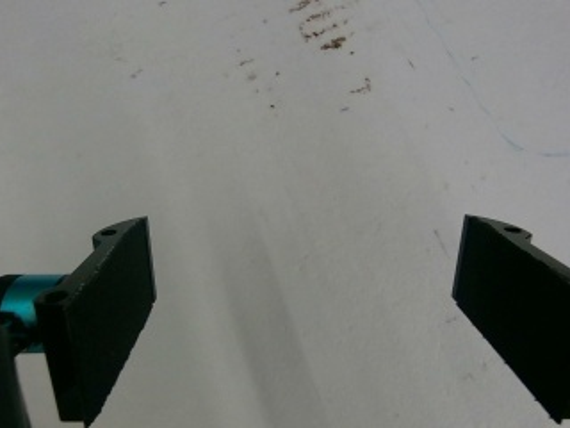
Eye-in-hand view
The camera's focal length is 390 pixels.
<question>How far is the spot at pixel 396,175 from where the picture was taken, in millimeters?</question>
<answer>About 216 millimeters</answer>
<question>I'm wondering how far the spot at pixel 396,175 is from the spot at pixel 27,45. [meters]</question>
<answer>About 0.229 meters</answer>
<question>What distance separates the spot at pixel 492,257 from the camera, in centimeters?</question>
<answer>About 9.5 centimeters</answer>
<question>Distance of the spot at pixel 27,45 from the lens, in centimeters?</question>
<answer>About 22.1 centimeters</answer>
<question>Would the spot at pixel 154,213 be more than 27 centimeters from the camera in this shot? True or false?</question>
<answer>False</answer>
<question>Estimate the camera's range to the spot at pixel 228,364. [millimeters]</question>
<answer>About 186 millimeters</answer>
